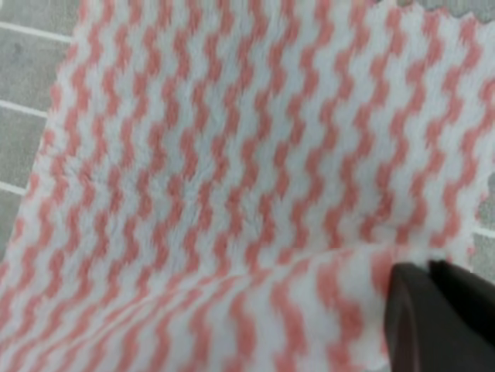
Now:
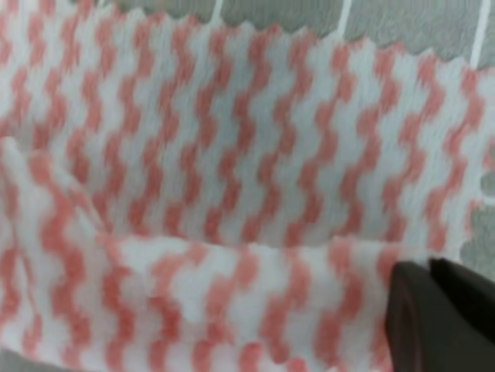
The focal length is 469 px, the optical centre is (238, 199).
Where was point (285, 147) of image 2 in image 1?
[343, 94]
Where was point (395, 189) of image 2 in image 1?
[436, 129]
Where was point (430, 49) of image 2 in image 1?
[471, 12]
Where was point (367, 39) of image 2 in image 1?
[418, 3]
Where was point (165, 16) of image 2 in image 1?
out of view
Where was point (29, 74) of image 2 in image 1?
[129, 30]
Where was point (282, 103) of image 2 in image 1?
[342, 56]
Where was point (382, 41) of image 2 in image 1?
[430, 4]
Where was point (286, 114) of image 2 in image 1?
[345, 65]
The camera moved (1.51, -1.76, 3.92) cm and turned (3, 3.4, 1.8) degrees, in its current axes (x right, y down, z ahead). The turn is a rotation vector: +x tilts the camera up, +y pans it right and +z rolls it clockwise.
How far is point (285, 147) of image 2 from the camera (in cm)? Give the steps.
In image 1: (343, 94)
Lens distortion: small
With the camera's turn undone = (343, 94) rotated by (-3, -3.4, -1.8) degrees = (310, 118)
Parallax in y = 118 - 147 = -29 px
Pixels from centre = 118 - 199 = -81 px
Depth = (focal length * move down - pixels from centre * move ahead) / parallax = (469 * (-1.76) - (-81) * 3.92) / (-29) = (-825.44 - (-317.52)) / (-29) = -507.92 / (-29) = 17.5 cm
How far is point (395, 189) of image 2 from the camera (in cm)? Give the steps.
In image 1: (436, 129)
Lens distortion: small
With the camera's turn undone = (436, 129) rotated by (-3, -3.4, -1.8) degrees = (401, 150)
Parallax in y = 150 - 189 = -39 px
Pixels from centre = 150 - 199 = -49 px
Depth = (focal length * move down - pixels from centre * move ahead) / parallax = (469 * (-1.76) - (-49) * 3.92) / (-39) = (-825.44 - (-192.08)) / (-39) = -633.36 / (-39) = 16.2 cm
